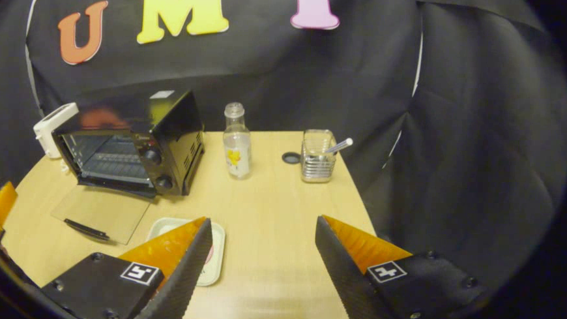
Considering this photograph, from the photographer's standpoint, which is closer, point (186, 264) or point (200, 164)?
point (186, 264)

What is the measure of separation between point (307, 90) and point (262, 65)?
0.619 ft

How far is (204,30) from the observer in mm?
536

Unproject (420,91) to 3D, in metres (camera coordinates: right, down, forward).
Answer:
(0.555, -0.281, 0.664)

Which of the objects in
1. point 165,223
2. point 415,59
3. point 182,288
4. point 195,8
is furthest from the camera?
point 415,59

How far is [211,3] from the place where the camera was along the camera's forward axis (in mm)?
475

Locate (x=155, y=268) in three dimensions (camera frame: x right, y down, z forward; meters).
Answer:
(-0.053, 0.056, 0.068)

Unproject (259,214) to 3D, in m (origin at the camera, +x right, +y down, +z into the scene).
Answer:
(-0.048, 0.131, 0.420)

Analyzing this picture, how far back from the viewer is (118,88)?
1.943 ft

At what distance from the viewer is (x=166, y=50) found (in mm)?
552

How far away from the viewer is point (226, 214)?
0.411 m

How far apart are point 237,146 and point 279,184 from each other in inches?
5.79

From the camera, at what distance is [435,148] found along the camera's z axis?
0.637 metres

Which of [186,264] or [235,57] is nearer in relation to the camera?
[186,264]

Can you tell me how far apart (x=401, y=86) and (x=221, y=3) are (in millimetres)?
762

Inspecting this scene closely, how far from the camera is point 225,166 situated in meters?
0.548

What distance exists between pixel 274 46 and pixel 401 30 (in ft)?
1.659

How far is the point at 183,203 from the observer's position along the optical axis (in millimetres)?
422

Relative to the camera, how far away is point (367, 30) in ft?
1.888

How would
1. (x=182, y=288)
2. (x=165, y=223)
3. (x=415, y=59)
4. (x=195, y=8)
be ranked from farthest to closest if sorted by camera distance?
(x=415, y=59)
(x=195, y=8)
(x=165, y=223)
(x=182, y=288)

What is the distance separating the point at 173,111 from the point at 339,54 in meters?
0.585

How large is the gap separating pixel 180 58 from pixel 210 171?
0.463 meters

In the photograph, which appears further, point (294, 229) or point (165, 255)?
point (294, 229)
